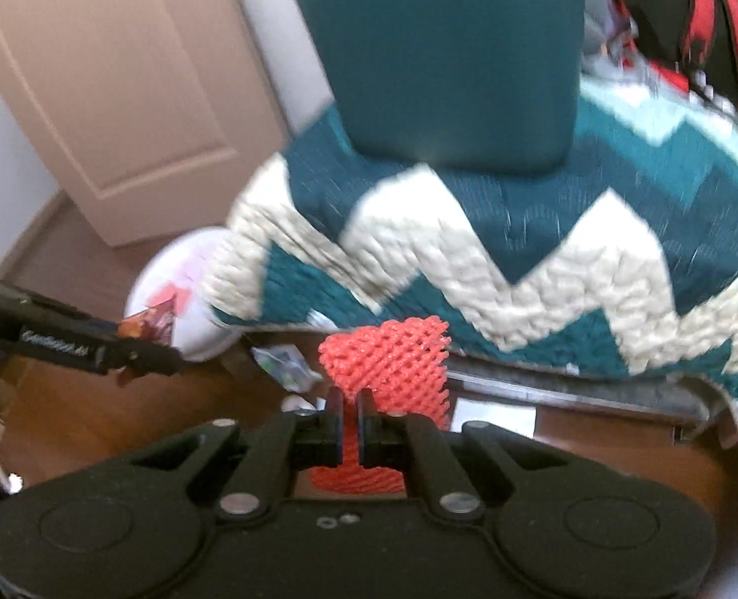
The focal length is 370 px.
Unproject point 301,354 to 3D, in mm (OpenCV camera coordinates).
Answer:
(-120, 98, 652)

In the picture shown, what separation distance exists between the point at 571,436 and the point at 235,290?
495 millimetres

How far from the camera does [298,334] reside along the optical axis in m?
0.686

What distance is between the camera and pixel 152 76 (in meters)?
0.575

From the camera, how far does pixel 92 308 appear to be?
0.891m

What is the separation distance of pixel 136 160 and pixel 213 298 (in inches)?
27.11

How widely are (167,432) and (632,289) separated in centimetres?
74.4

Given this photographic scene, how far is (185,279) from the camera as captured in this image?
579mm

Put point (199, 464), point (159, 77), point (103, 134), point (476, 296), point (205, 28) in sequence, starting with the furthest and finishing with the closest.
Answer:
point (103, 134), point (159, 77), point (205, 28), point (476, 296), point (199, 464)

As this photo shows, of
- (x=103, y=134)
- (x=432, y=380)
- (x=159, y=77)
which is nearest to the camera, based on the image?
(x=432, y=380)

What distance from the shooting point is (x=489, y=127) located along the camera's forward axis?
21.3 centimetres

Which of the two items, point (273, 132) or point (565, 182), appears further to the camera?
point (273, 132)

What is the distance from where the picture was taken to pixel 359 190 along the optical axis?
0.257 metres

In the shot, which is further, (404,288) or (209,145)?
(209,145)

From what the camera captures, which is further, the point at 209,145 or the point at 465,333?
the point at 209,145

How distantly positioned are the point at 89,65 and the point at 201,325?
2.202 ft

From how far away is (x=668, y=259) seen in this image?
0.181 m

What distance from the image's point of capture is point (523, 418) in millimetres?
496

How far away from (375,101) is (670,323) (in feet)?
0.896

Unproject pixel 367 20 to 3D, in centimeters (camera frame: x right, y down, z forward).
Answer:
(0.1, -17.2, 18.1)

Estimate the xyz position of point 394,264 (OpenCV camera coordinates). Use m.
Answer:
(0.019, -0.026, 0.276)

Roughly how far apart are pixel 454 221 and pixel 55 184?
2.396 meters

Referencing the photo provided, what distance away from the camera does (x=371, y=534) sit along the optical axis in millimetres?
49
